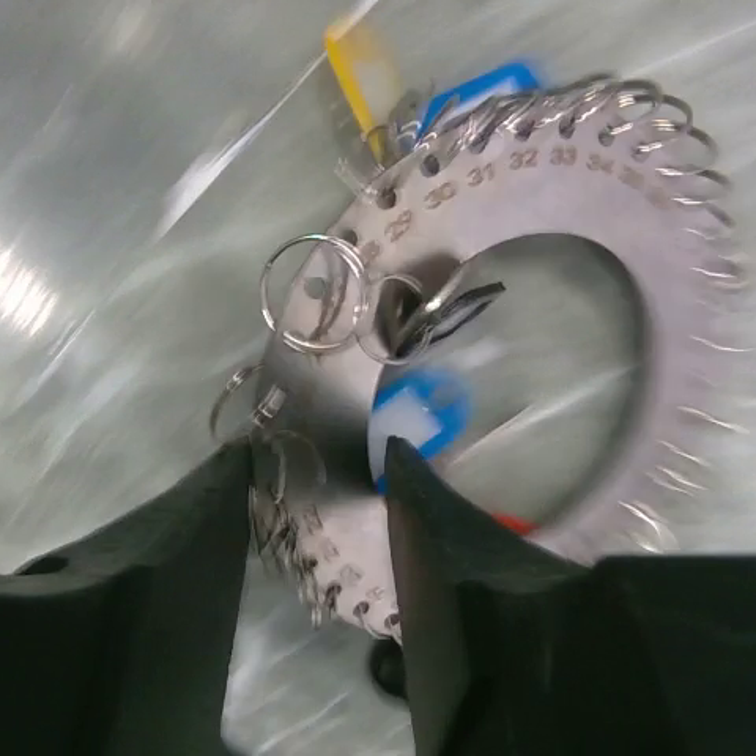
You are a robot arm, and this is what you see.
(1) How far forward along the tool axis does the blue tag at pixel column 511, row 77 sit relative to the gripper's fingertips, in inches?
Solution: 2.8
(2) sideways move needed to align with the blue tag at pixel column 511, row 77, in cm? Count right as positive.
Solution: 4.7
